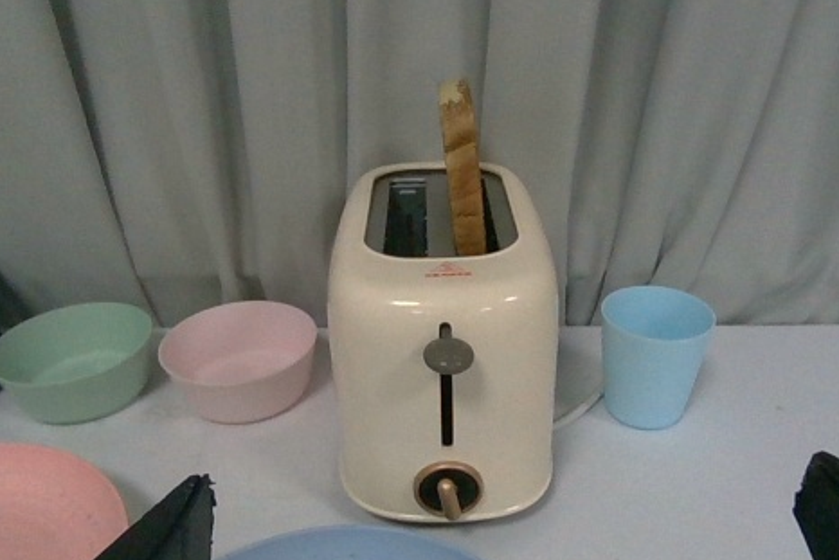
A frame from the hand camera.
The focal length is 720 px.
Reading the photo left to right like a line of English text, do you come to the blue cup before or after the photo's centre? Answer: After
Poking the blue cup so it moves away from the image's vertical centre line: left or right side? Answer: Left
